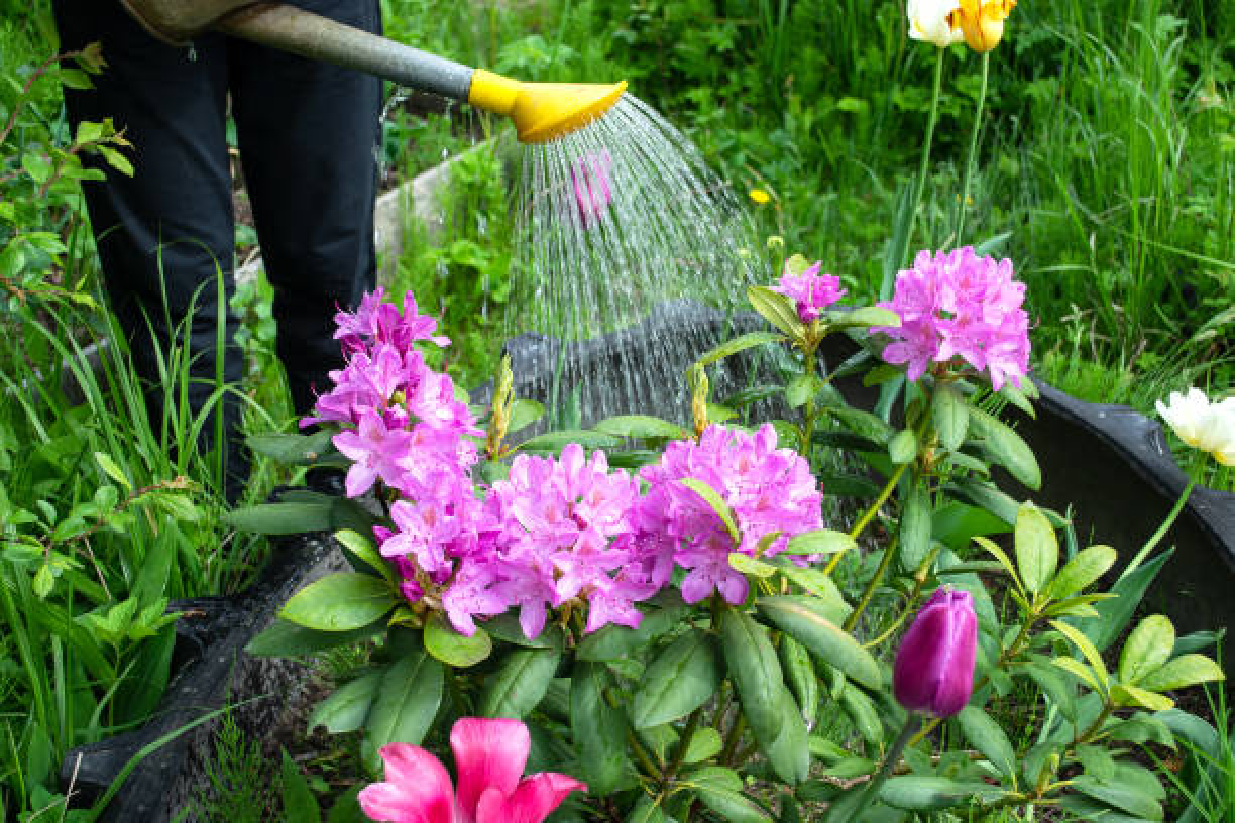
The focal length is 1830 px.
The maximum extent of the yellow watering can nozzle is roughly 14 cm.
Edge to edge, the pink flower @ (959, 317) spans 12 cm.
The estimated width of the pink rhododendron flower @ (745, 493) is 13 cm.
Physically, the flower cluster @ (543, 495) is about 36 cm in length.
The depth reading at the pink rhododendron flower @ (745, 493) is 124 cm.
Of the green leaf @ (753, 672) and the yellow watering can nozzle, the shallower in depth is the green leaf.
